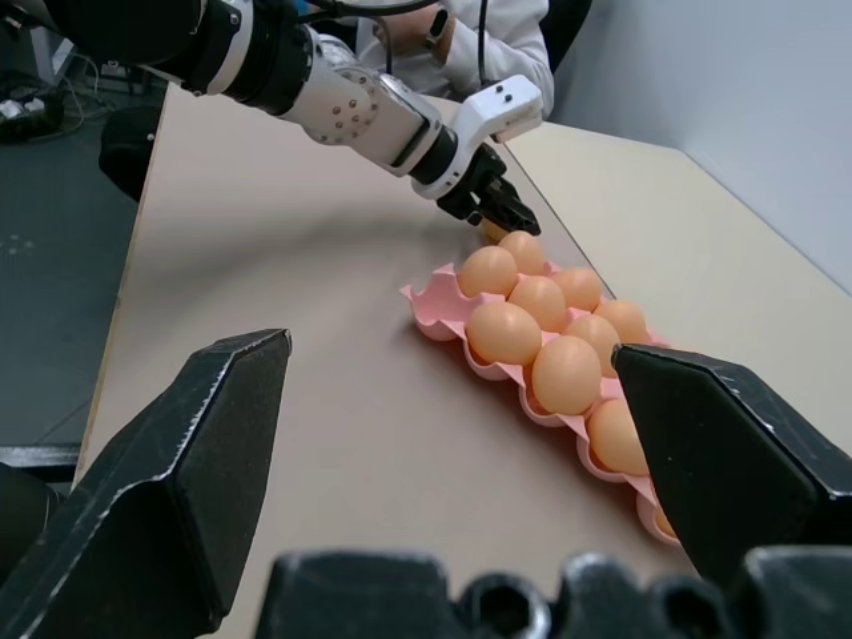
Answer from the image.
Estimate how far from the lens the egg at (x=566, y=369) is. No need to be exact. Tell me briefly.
The camera sees the egg at (x=566, y=369) at a depth of 30 cm.

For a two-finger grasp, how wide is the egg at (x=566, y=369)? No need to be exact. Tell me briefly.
The true width of the egg at (x=566, y=369) is 4 cm.

